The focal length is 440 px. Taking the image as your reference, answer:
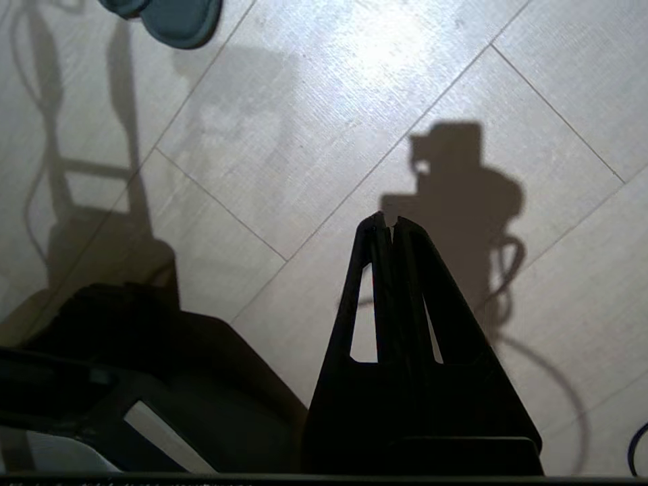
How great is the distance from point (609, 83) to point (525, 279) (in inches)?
8.38

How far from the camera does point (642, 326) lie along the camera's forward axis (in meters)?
0.462

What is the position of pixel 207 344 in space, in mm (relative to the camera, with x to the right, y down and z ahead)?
(-150, 132, 581)

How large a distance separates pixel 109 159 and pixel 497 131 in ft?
1.410

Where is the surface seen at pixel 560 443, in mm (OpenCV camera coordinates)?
(300, 255, 528)

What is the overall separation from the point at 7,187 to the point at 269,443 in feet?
1.444

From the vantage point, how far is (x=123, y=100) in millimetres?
491

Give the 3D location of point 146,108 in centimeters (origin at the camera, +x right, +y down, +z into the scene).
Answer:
(-19.2, -14.6, 48.9)

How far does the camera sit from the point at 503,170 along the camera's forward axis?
438mm

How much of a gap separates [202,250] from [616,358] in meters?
0.504

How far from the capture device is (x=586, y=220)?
0.438m

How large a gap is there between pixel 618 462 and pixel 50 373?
2.106ft

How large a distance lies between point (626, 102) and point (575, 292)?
203 mm

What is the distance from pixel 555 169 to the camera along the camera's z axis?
16.85 inches

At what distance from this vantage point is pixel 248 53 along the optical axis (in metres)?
0.449

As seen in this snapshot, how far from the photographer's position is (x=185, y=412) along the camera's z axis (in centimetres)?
39.8

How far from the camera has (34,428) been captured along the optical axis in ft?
1.072

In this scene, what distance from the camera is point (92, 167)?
0.526 m
